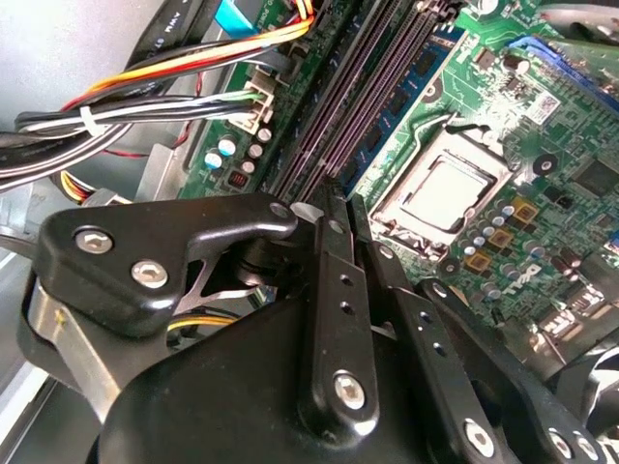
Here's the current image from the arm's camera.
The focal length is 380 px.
Operator: From the camera's point of view, which is nearer: the spot at pixel <97, 118> or the spot at pixel <25, 335>? Reply in plain English.
Robot: Comparing the spot at pixel <97, 118> and the spot at pixel <25, 335>, the smaller distance from the camera belongs to the spot at pixel <25, 335>.
Operator: Answer this for the image: the spot at pixel <208, 270> closer to the camera than the spot at pixel <286, 130>?
Robot: yes
Operator: Give me the depth of the spot at pixel <616, 266>. A rough figure will do. Reply in plain English.
Robot: The distance from the camera to the spot at pixel <616, 266> is 0.22 meters.
Operator: please estimate depth for the spot at pixel <445, 126>
A rough figure will do. Reply in plain English.
Robot: The depth of the spot at pixel <445, 126> is 0.18 meters.
Operator: The spot at pixel <293, 178> — depth? A rough figure will do. Reply in plain English.
Robot: The spot at pixel <293, 178> has a depth from the camera of 0.19 meters.
Operator: What's the spatial distance between the spot at pixel <208, 270> and the spot at pixel <445, 126>? A rough figure will do. Reply in plain English.
Robot: The segment joining the spot at pixel <208, 270> and the spot at pixel <445, 126> has a length of 0.13 meters.
Operator: So how far is the spot at pixel <293, 178> from the spot at pixel <616, 266>? A rough figure will do. Reply in plain English.
Robot: Measured in 3D, the distance from the spot at pixel <293, 178> to the spot at pixel <616, 266> is 0.19 meters.
